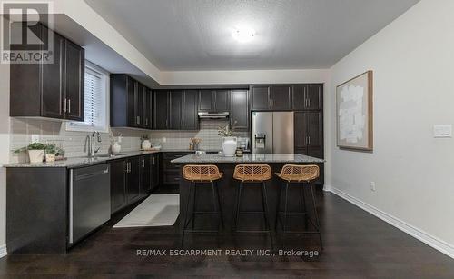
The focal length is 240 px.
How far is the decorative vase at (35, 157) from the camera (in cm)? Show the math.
Endpoints: (28, 156), (44, 156)
Physical span ≈ 17.0 cm
Apparent span = 44 - 28 = 16 px
Depth = focal length · physical span / apparent span = 240 · 17.0 / 16 = 255.0 cm
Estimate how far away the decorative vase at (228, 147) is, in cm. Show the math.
Endpoints: (229, 136), (229, 156)
Physical span ≈ 27.7 cm
Apparent span = 156 - 136 = 20 px
Depth = focal length · physical span / apparent span = 240 · 27.7 / 20 = 332.4 cm
